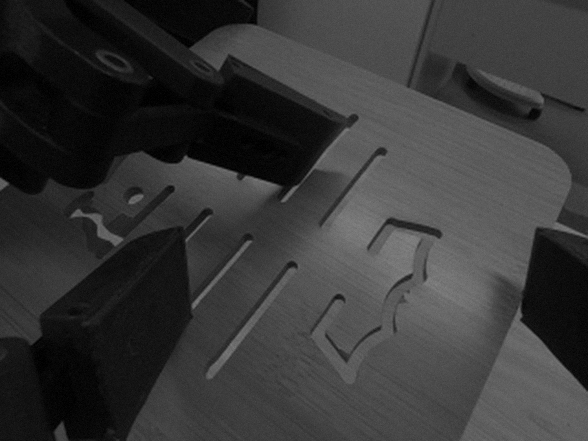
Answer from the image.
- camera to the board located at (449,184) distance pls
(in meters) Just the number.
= 0.102
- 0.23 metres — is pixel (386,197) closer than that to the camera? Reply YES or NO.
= YES
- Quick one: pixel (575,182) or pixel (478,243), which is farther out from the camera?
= pixel (575,182)
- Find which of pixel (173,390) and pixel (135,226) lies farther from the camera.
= pixel (135,226)
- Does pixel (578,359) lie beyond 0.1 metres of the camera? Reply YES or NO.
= NO
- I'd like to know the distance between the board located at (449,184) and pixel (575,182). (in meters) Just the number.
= 1.715
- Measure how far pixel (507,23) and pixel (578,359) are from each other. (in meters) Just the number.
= 1.456
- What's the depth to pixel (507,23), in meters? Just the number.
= 1.213
